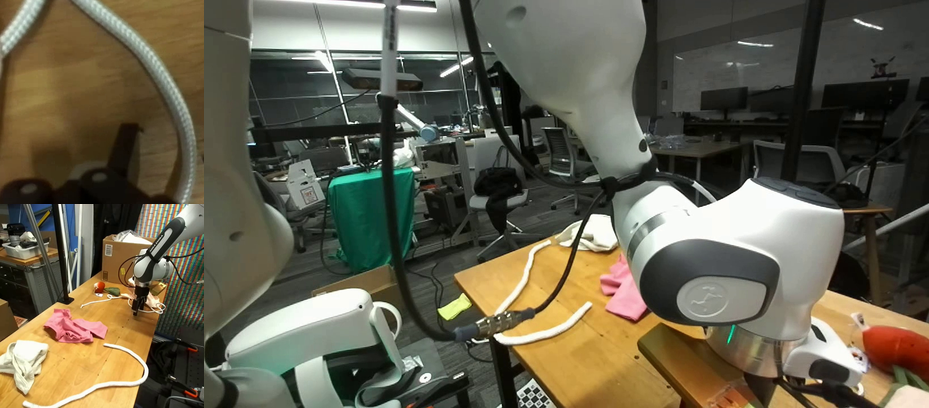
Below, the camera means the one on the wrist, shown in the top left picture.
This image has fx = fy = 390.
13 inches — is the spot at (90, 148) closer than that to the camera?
yes
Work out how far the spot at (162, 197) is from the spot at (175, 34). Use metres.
Around 0.071 metres.
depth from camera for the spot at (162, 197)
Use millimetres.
98 millimetres.
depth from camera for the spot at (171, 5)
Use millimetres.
The depth is 144 millimetres.
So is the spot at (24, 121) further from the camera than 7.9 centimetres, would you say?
yes
